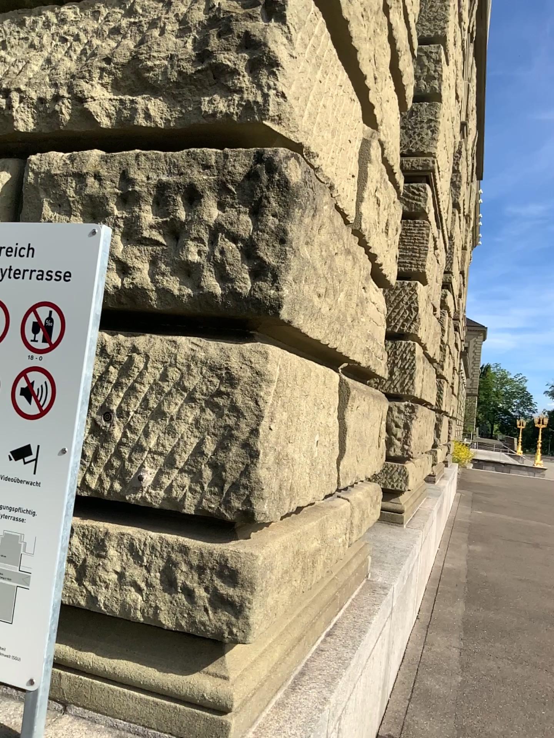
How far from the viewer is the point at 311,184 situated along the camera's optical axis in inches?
67.2

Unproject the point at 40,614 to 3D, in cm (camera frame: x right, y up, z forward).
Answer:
(-54, -58, 141)

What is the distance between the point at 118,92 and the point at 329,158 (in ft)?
2.26

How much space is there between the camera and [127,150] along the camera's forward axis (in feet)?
5.84

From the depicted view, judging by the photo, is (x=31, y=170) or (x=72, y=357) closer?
(x=72, y=357)

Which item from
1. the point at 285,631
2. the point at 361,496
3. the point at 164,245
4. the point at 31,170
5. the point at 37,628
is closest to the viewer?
the point at 37,628

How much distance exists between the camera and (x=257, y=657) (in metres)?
1.73

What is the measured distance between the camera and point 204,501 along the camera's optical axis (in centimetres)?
152

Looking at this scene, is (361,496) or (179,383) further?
(361,496)

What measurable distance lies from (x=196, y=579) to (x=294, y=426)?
51 centimetres

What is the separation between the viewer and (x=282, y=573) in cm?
183

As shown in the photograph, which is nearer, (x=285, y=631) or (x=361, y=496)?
(x=285, y=631)

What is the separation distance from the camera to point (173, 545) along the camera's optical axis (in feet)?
4.85

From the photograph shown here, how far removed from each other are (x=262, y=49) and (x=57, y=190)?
0.69 m

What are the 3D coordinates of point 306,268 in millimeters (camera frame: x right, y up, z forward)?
(84, 261, 1729)

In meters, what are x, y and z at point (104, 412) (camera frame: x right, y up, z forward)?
(-0.45, -0.14, 1.62)

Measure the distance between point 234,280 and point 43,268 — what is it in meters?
0.48

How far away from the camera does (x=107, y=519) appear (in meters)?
1.61

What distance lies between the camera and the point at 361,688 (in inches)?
78.5

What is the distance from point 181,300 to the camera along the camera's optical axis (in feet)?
5.19

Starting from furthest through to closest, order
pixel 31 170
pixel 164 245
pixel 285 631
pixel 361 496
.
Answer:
pixel 361 496 > pixel 285 631 > pixel 31 170 > pixel 164 245

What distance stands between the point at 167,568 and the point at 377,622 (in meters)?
1.38

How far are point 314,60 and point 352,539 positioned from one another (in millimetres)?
1861
